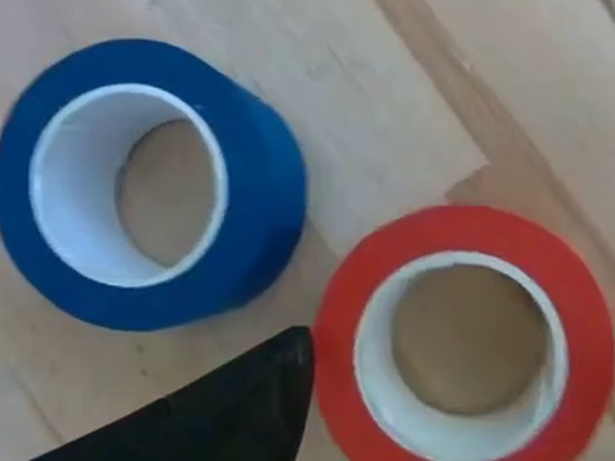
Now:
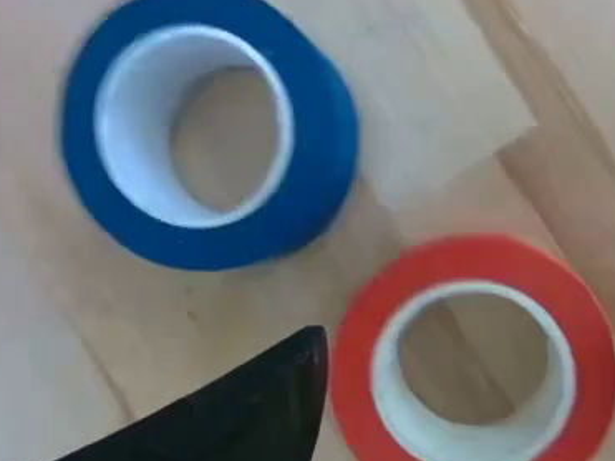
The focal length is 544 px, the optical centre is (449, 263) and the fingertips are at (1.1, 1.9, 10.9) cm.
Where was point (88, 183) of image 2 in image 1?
[25, 251]
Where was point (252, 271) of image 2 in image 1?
[203, 326]
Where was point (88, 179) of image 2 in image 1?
[25, 248]
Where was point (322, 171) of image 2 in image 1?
[263, 216]
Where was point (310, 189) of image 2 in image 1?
[253, 236]
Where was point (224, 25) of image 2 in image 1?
[149, 80]
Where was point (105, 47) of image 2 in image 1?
[35, 112]
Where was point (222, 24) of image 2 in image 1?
[147, 78]
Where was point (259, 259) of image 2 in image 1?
[209, 314]
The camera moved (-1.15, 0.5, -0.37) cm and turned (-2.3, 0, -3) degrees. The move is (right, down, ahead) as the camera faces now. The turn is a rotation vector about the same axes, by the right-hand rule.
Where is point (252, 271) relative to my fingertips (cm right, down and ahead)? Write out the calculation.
Match in image 1: (203, 326)
Lens distortion: small
With the camera's turn undone = (203, 326) rotated by (2.3, 0, 3) degrees = (201, 291)
Parallax in x = 201 - 252 = -51 px
Pixels from centre = 201 - 449 = -248 px
Depth = (focal length × move right - pixels from centre × move ahead) / parallax = (544 × (-1.15) - (-248) × (-0.37)) / (-51) = (-625.6 - 91.76) / (-51) = -717.36 / (-51) = 14.1 cm
Right of the camera = (x - centre x) × depth / focal length = (252 - 449) × 14.1 / 544 = -5.1 cm
Down from the camera = (y - centre y) × depth / focal length = (271 - 263) × 14.1 / 544 = 0.2 cm
Offset = (right, down, depth) - fingertips = (-5.1, 0.2, 14.1) - (1.1, 1.9, 10.9) = (-6.2, -1.7, 3.2) cm
Would closing now pinch that exact spot? no
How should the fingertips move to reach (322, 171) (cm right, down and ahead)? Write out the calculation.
Match in image 1: (263, 216)
Lens distortion: small
With the camera's turn undone = (263, 216) rotated by (2.3, 0, 3) degrees = (265, 184)
Parallax in x = 265 - 322 = -57 px
Pixels from centre = 265 - 449 = -184 px
Depth = (focal length × move right - pixels from centre × move ahead) / parallax = (544 × (-1.15) - (-184) × (-0.37)) / (-57) = (-625.6 - 68.08) / (-57) = -693.68 / (-57) = 12.2 cm
Right of the camera = (x - centre x) × depth / focal length = (322 - 449) × 12.2 / 544 = -2.8 cm
Down from the camera = (y - centre y) × depth / focal length = (171 - 263) × 12.2 / 544 = -2.1 cm
Offset = (right, down, depth) - fingertips = (-2.8, -2.1, 12.2) - (1.1, 1.9, 10.9) = (-3.9, -4.0, 1.3) cm
Would closing now pinch that exact spot? no
